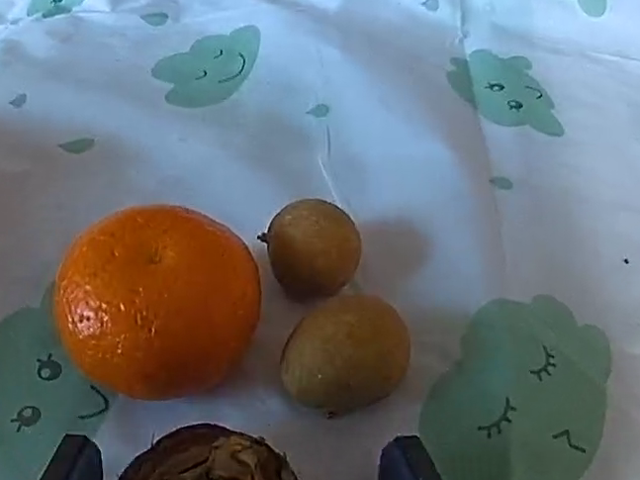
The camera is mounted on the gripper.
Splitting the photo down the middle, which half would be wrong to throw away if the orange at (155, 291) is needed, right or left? Left
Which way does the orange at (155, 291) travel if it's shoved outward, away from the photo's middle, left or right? Left
